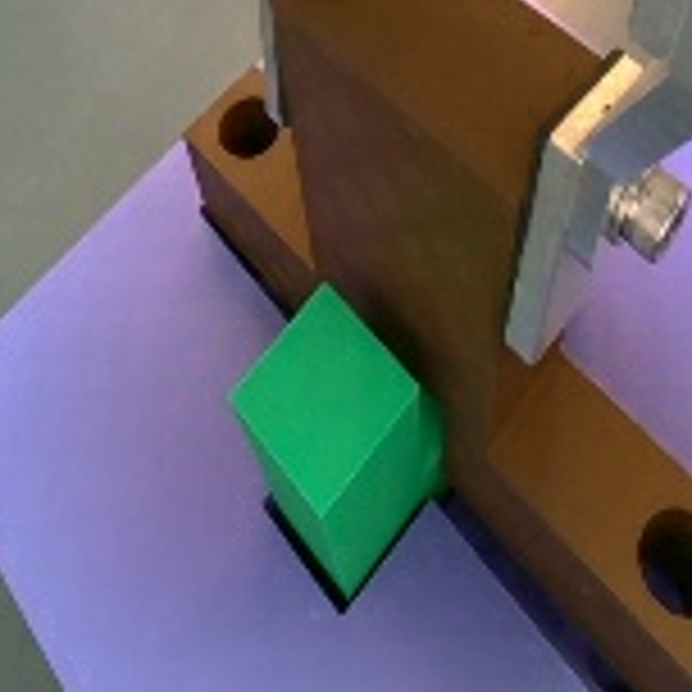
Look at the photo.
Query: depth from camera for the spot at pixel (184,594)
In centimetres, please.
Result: 19.9 cm.
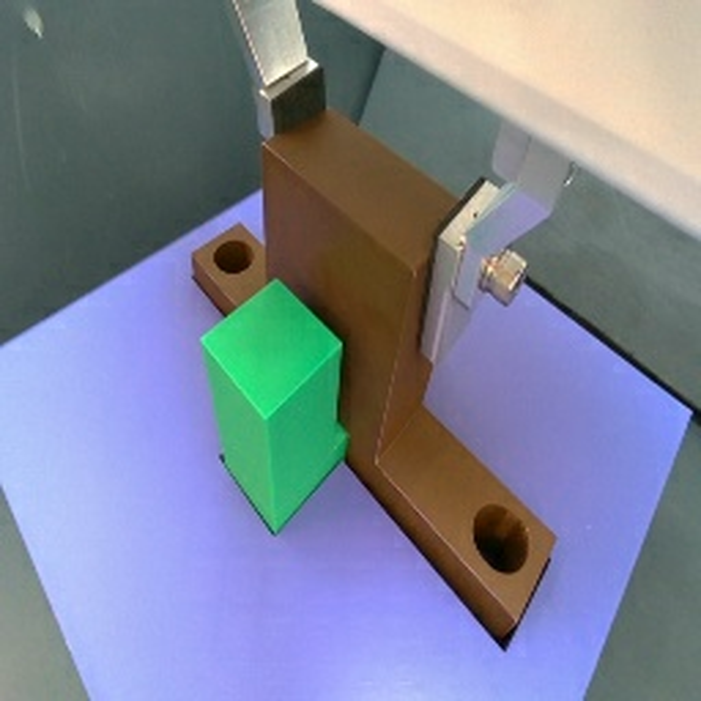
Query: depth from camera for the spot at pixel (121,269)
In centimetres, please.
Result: 28.5 cm.
